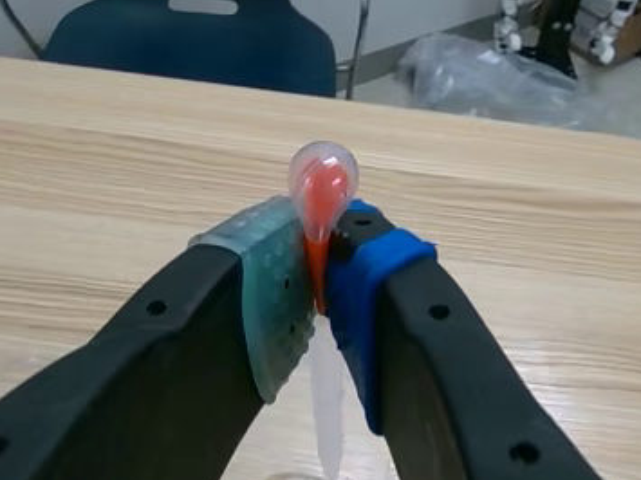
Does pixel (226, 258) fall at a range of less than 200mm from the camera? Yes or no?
yes
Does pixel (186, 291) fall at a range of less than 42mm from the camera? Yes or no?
no
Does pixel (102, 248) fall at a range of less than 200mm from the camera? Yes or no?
no
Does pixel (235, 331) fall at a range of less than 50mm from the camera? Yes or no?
no
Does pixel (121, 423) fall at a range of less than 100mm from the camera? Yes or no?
yes
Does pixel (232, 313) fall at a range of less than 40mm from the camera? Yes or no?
no
